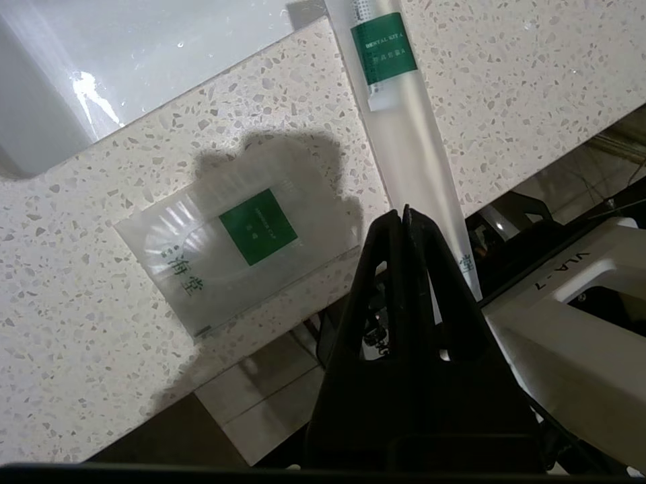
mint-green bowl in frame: No.
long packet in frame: Yes.
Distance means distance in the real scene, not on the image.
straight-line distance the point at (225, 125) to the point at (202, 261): 2.7 in.
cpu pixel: Not found.
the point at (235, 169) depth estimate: 8.7 in.
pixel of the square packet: (245, 248)
